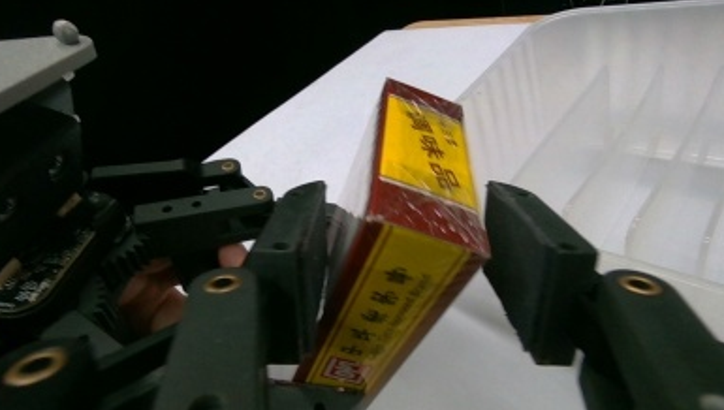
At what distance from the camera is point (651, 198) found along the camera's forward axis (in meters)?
0.156

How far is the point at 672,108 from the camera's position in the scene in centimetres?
22.1

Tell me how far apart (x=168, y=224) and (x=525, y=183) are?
0.156 meters

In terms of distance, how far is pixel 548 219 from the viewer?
8.0 cm

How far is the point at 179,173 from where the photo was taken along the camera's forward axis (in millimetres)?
157

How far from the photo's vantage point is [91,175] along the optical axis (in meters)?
0.149

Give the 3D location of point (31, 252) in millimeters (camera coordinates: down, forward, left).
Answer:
(14, 123, 99)

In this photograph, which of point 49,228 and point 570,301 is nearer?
point 570,301

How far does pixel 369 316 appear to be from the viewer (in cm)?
8.5

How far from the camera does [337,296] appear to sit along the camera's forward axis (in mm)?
80

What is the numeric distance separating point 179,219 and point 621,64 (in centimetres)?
24.7

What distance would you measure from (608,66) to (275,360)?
25.4 centimetres

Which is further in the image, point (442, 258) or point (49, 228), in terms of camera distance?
point (49, 228)

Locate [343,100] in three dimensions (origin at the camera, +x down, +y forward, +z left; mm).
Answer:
(-124, 484, 22)

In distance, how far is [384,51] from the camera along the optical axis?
56.2 centimetres

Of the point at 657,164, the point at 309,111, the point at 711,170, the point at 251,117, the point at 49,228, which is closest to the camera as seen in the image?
the point at 49,228

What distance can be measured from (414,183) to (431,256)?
1.5cm

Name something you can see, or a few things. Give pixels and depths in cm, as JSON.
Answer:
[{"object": "box", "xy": [414, 247], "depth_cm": 7.2}]
